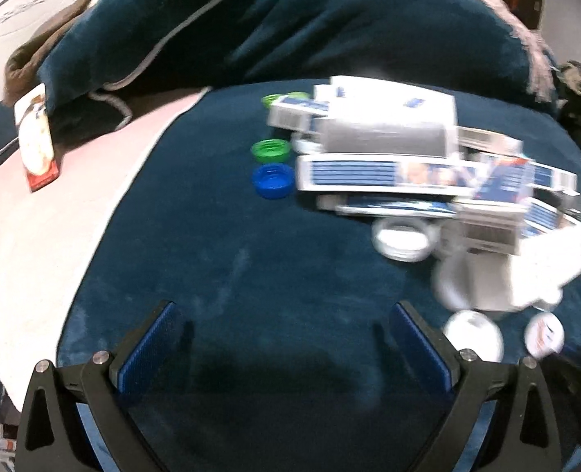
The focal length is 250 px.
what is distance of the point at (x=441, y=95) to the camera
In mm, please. It's about 159 mm away.
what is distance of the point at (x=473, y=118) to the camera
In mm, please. It's about 303 mm away.
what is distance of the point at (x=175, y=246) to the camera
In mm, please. It's about 165 mm away.
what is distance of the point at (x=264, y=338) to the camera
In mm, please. It's about 129 mm away.
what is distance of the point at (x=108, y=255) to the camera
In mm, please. It's about 157 mm away.
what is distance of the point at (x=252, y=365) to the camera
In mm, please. It's about 119 mm away.
